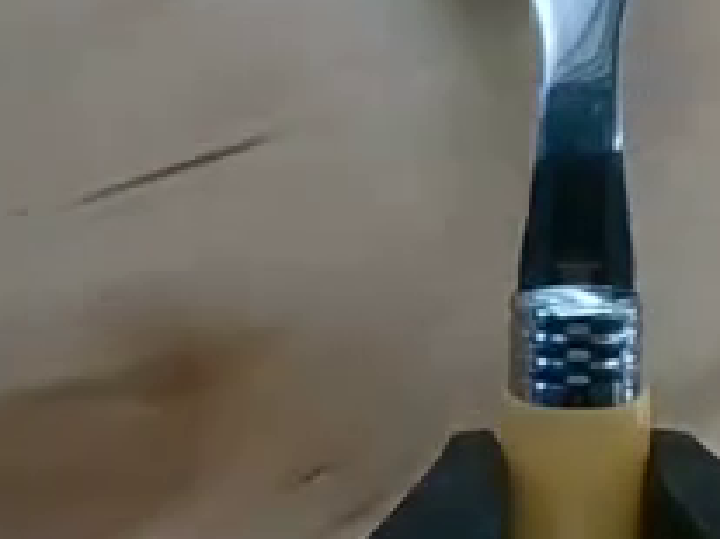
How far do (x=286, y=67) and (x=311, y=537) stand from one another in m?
0.045

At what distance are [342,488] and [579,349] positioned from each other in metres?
0.030

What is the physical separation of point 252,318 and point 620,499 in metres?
0.037

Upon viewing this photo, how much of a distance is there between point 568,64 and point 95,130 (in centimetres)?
4.0

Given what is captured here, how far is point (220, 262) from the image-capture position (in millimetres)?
101

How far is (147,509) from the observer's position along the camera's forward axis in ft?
0.344

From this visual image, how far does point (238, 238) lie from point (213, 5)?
2.0cm

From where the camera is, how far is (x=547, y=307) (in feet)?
0.309

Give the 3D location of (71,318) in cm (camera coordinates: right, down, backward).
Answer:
(-2.4, 0.4, -9.8)

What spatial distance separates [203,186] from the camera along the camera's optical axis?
99 mm

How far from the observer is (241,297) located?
0.336ft

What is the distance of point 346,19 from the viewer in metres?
0.099

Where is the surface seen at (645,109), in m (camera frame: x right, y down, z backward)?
(0.028, -0.016, -0.110)

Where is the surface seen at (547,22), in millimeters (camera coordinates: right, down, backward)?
(16, -21, -94)

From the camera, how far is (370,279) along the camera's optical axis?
106 mm

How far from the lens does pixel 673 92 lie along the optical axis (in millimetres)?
110

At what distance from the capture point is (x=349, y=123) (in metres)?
0.101
